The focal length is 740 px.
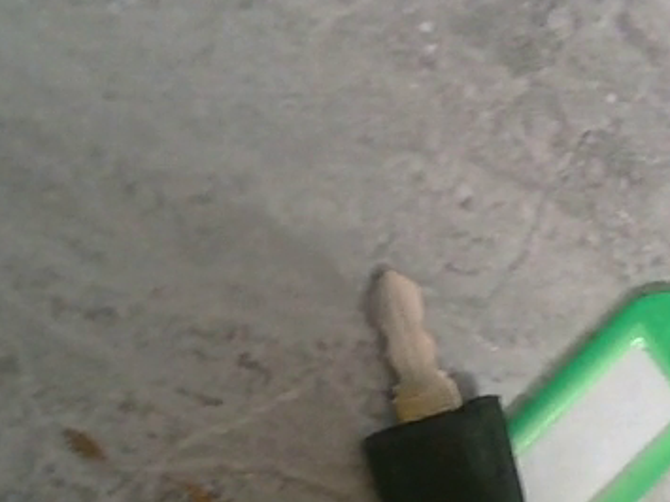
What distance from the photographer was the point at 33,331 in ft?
0.262

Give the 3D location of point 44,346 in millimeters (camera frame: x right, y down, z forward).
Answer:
(-30, 10, 80)

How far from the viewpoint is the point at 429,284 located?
0.090 m

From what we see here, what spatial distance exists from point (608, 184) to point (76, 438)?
0.071m

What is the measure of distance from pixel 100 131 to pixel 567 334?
61mm

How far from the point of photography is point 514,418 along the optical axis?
0.311 feet

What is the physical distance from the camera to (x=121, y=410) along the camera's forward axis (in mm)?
83

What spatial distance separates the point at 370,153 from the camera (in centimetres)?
8.7

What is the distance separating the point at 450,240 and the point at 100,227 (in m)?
0.039

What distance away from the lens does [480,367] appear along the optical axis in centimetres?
9.3

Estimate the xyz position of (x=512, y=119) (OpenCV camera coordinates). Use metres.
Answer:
(0.022, -0.016, 0.090)

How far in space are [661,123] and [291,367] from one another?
0.058m

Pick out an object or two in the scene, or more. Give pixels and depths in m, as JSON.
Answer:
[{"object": "key", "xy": [438, 446], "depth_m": 0.087}, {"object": "green tag", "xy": [614, 419], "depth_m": 0.098}]

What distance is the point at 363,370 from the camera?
89mm

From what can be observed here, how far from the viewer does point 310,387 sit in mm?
88
